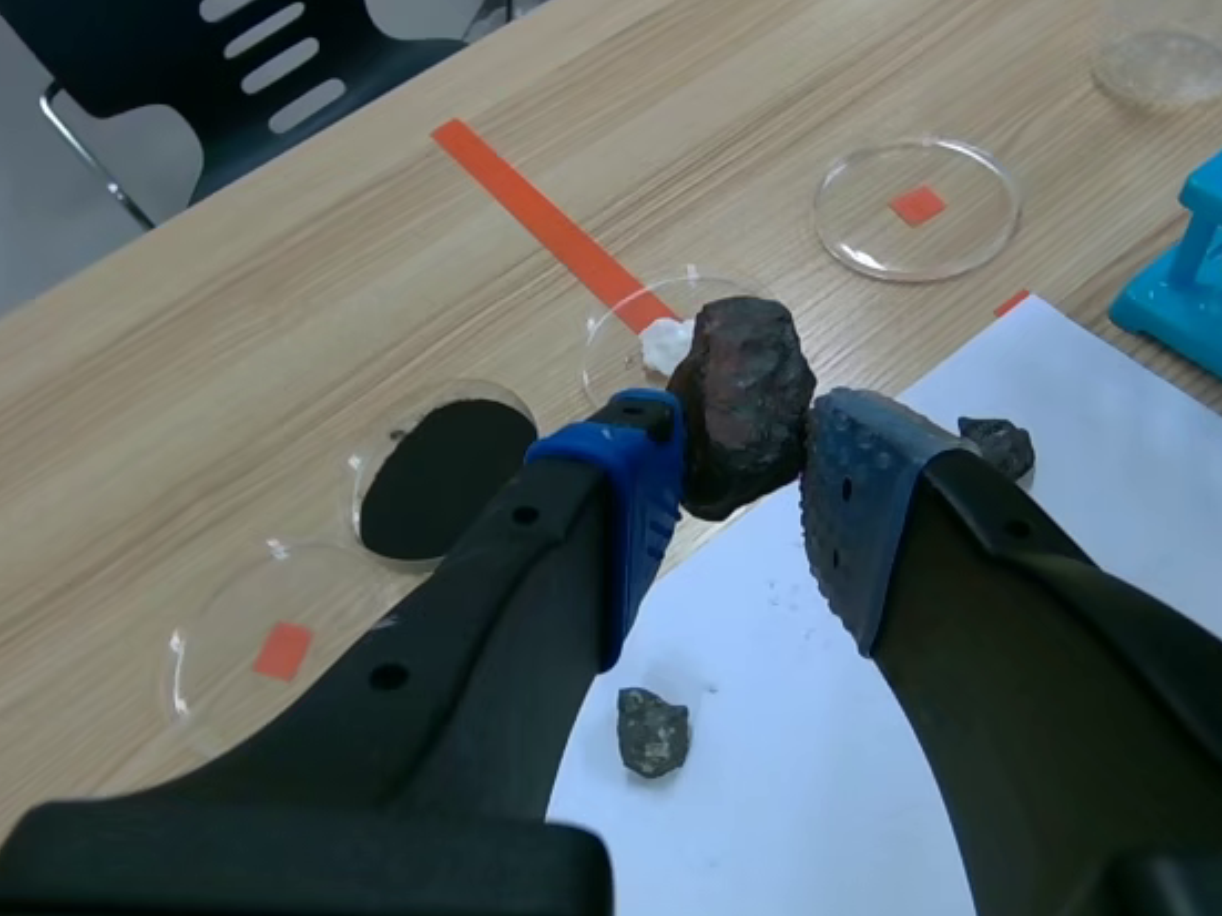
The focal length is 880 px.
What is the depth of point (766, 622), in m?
0.305
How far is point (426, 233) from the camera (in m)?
0.462
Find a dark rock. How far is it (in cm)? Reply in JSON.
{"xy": [744, 382], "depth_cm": 14.6}
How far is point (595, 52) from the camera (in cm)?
52.9
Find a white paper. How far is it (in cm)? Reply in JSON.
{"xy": [799, 826], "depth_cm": 26.6}
